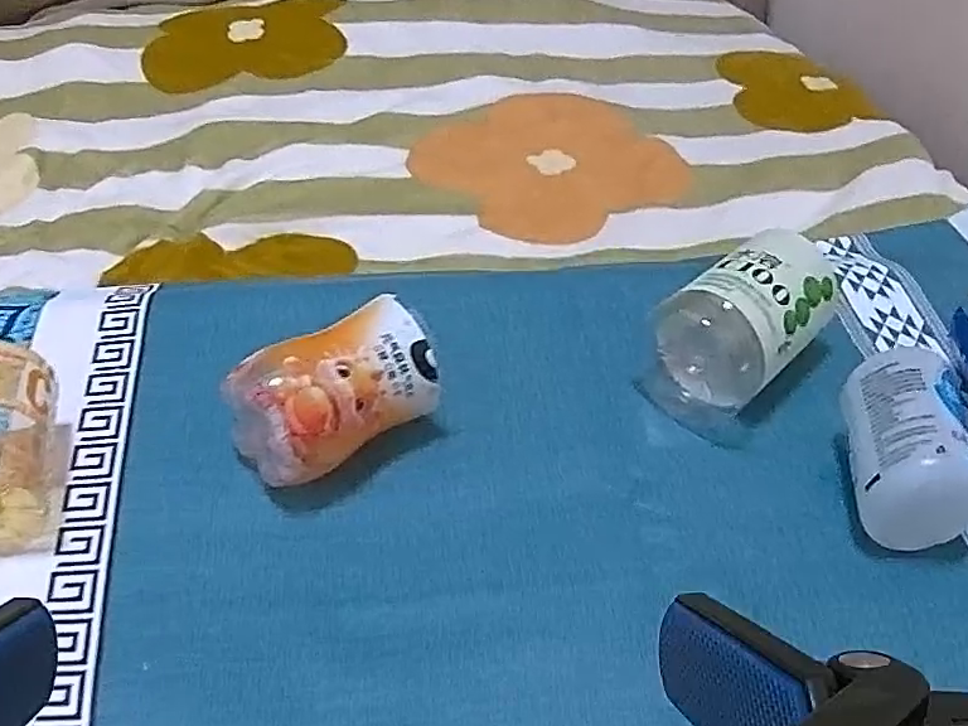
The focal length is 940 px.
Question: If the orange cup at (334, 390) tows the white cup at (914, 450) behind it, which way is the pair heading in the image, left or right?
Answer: left

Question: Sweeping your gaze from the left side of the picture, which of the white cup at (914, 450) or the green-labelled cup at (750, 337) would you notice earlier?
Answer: the green-labelled cup

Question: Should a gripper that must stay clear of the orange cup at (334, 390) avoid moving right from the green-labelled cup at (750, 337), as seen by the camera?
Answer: no

